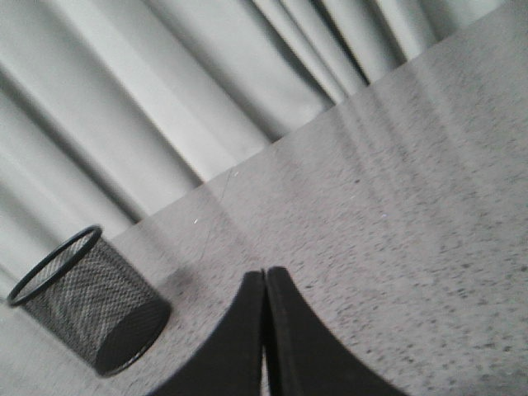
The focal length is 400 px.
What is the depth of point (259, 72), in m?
0.617
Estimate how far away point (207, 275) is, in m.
0.382
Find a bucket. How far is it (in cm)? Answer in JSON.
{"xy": [87, 301], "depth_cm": 31.0}
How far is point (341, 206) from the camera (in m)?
0.337
